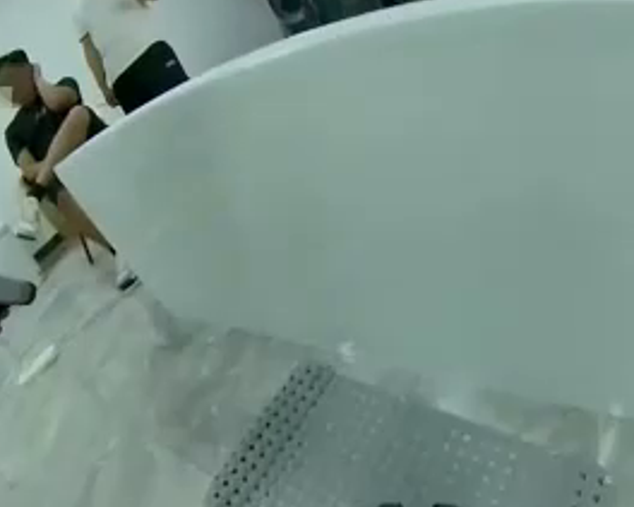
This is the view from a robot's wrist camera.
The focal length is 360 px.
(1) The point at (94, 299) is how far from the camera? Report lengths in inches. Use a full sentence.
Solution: The point at (94, 299) has a depth from the camera of 66.1 inches.
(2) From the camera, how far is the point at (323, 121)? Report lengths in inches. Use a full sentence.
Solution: Along the camera's viewing axis, the point at (323, 121) is 17.4 inches out.
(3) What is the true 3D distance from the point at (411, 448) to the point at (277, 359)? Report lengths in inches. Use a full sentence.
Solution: The direct distance between the point at (411, 448) and the point at (277, 359) works out to 16.6 inches.
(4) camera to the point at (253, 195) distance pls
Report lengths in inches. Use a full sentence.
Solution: In camera coordinates, the point at (253, 195) has a depth of 24.1 inches.
